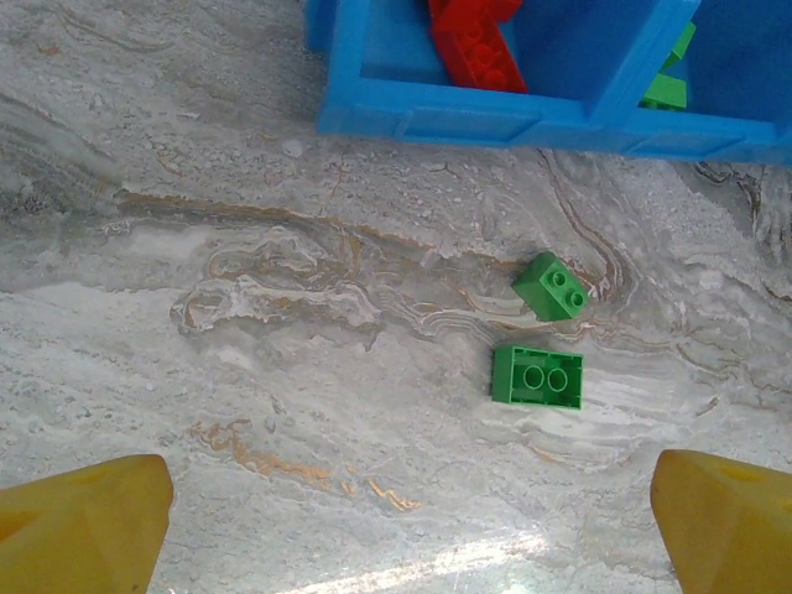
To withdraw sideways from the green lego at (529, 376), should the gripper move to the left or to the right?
Left
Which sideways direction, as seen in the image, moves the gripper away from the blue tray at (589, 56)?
Left
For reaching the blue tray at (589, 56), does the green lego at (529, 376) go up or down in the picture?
Up
